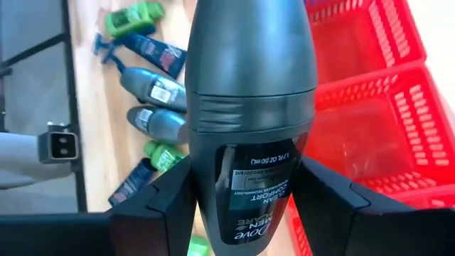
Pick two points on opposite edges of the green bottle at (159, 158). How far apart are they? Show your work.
Real size ~ 3.4 cm
Edges: (154, 166), (168, 146)
Size in the image = sqrt((168 - 154)**2 + (166 - 146)**2) = 24 px
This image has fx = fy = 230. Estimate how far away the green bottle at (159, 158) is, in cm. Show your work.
Distance from the camera = focal length * real size / size in the image = 230 * 3.4 / 24 = 32.6 cm
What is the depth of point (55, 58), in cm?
169.3
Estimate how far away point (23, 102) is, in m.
1.75
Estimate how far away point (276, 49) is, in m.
0.07
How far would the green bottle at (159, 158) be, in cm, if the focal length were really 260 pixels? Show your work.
Distance from the camera = focal length * real size / size in the image = 260 * 3.4 / 24 = 36.8 cm
